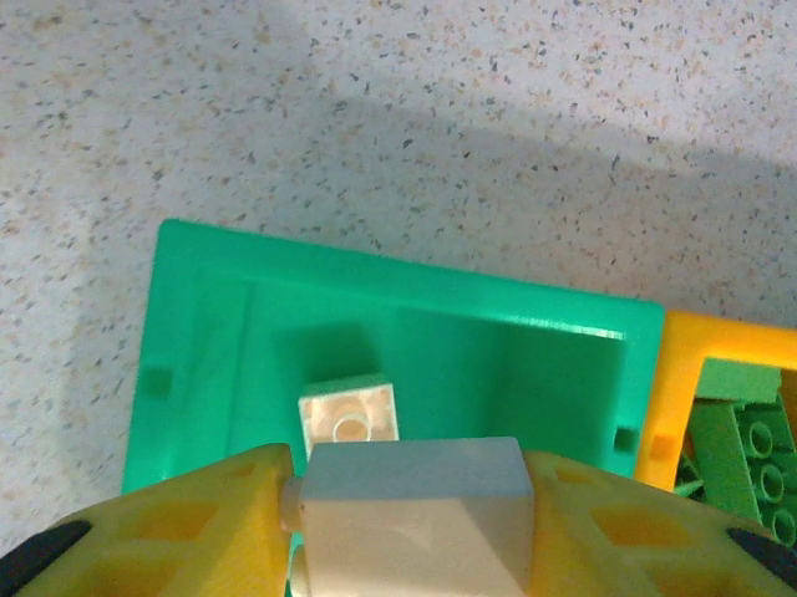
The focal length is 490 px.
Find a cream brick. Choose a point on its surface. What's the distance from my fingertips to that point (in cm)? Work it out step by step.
Where the fingertips would meet: pixel (405, 475), depth ~ 9.3 cm
Cream brick: pixel (417, 491), depth ~ 7.7 cm
Forward = object depth - fingertip depth = 7.7 - 9.3 = -1.6 cm
Right of the fingertips ~ 0.2 cm
Down from the fingertips ~ -0.3 cm
Distance = sqrt(forward**2 + right**2 + down**2) = sqrt((-1.6)**2 + 0.2**2 + (-0.3)**2) = 1.6 cm
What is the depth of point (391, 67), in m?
0.183
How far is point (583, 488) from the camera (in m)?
0.073
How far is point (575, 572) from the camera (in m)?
0.060
